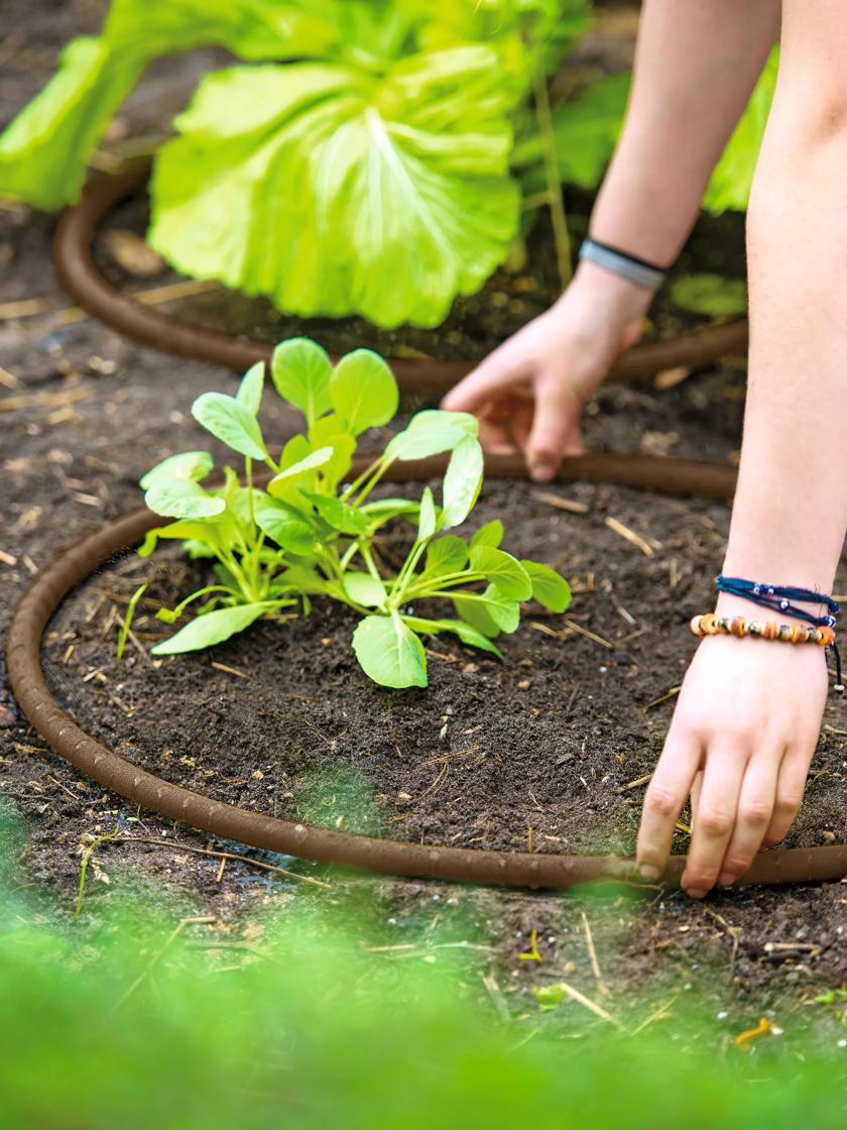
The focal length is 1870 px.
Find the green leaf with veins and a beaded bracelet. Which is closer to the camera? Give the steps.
Green leaf with veins: at (344, 184), depth ≈ 111.7 cm
Beaded bracelet: at (761, 630), depth ≈ 75.6 cm
Depths: 75.6 < 111.7
Closer: beaded bracelet
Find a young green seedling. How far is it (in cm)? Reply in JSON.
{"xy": [339, 521], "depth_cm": 85.9}
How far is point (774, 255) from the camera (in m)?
0.76
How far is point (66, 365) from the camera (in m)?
1.16
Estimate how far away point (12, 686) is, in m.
0.89
